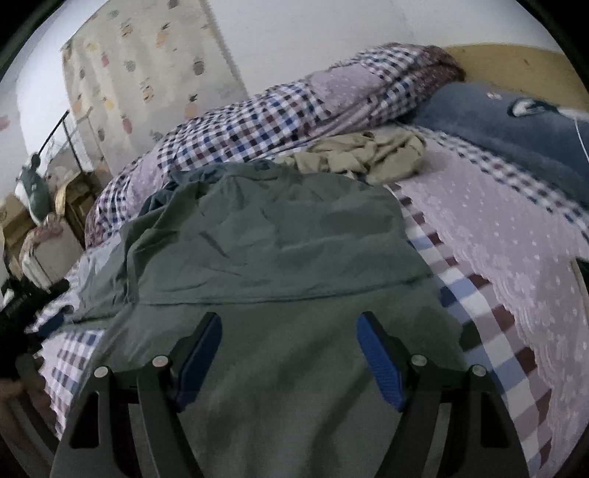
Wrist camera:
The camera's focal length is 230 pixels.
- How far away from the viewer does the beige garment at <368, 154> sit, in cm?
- 40.1 cm
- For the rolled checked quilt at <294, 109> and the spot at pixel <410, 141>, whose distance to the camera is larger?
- the rolled checked quilt at <294, 109>
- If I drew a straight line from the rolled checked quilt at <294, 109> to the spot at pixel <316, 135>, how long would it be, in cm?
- 12.1 cm
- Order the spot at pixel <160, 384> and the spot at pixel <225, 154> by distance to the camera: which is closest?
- the spot at pixel <160, 384>
